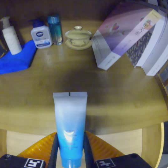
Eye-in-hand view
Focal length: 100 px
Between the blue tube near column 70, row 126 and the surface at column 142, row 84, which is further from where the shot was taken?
It would be the surface at column 142, row 84.

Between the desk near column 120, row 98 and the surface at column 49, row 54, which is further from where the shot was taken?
It would be the surface at column 49, row 54.

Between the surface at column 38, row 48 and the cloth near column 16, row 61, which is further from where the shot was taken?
It would be the surface at column 38, row 48.

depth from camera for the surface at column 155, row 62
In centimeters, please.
I'd say 21.9 centimeters.

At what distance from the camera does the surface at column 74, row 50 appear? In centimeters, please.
I'd say 31.9 centimeters.

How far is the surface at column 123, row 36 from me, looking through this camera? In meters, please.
The depth is 0.180 meters.

